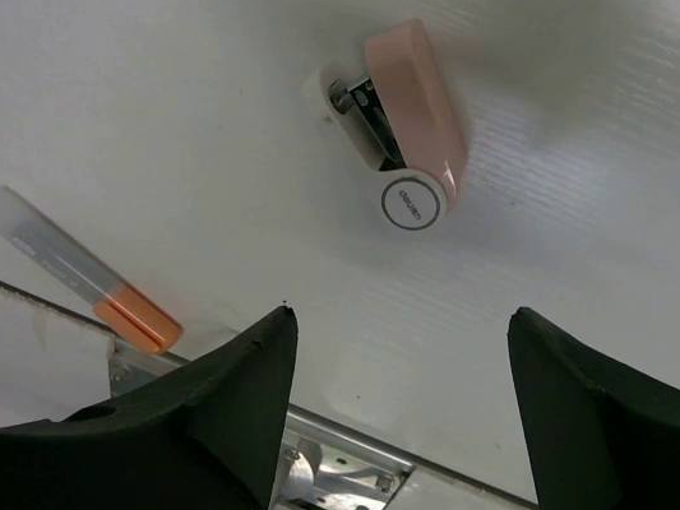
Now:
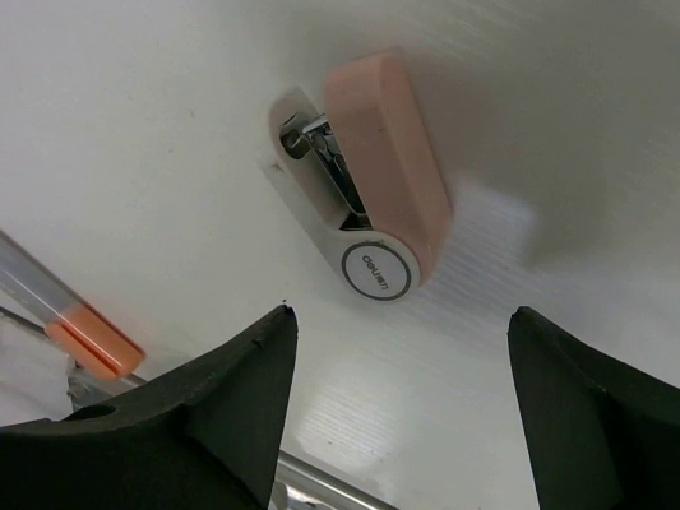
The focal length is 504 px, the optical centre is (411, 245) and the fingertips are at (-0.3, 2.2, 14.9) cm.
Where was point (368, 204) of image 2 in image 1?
[402, 147]
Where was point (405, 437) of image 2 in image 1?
[427, 380]
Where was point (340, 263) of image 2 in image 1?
[380, 200]
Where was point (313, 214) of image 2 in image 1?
[358, 159]
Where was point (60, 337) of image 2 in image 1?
[108, 315]
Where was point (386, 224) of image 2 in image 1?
[417, 162]
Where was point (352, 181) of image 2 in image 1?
[390, 128]
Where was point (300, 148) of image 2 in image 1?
[344, 105]
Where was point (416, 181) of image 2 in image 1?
[441, 124]
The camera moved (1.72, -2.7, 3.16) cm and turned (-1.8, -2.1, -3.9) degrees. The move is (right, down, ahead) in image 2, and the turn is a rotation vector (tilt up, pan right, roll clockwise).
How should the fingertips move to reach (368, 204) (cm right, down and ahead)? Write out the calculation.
Match in image 1: (402, 147)
Lens distortion: small
Without the rotation = (402, 147) rotated by (1.8, 2.1, 3.9) degrees = (428, 131)
Disparity in y = 131 − 204 = -73 px
Pixels from centre = 131 − 245 = -114 px
Depth = (focal length × move down − pixels from centre × move ahead) / disparity = (504 × (-2.7) − (-114) × 3.16) / (-73) = (-1360.8 − (-360.24)) / (-73) = -1000.56 / (-73) = 13.7 cm
Right of the camera = (x − centre x) × depth / focal length = (368 − 411) × 13.7 / 504 = -1.2 cm
Down from the camera = (y − centre y) × depth / focal length = (204 − 245) × 13.7 / 504 = -1.1 cm
From the fingertips = (right, down, depth) − fingertips = (-1.2, -1.1, 13.7) − (-0.3, 2.2, 14.9) = (-0.9, -3.3, -1.2) cm
If I closed now, would that point be between the fingertips? no
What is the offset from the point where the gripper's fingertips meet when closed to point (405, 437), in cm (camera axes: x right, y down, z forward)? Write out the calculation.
Match in image 1: (427, 380)
Lens distortion: small
Without the rotation = (427, 380) rotated by (1.8, 2.1, 3.9) degrees = (437, 365)
Disparity in y = 365 − 437 = -72 px
Pixels from centre = 365 − 245 = 120 px
Depth = (focal length × move down − pixels from centre × move ahead) / disparity = (504 × (-2.7) − 120 × 3.16) / (-72) = (-1360.8 − 379.2) / (-72) = -1740 / (-72) = 24.2 cm
Right of the camera = (x − centre x) × depth / focal length = (405 − 411) × 24.2 / 504 = -0.3 cm
Down from the camera = (y − centre y) × depth / focal length = (437 − 245) × 24.2 / 504 = 9.2 cm
From the fingertips = (right, down, depth) − fingertips = (-0.3, 9.2, 24.2) − (-0.3, 2.2, 14.9) = (0.0, 7.0, 9.3) cm
If I closed now, would that point be between the fingertips? no
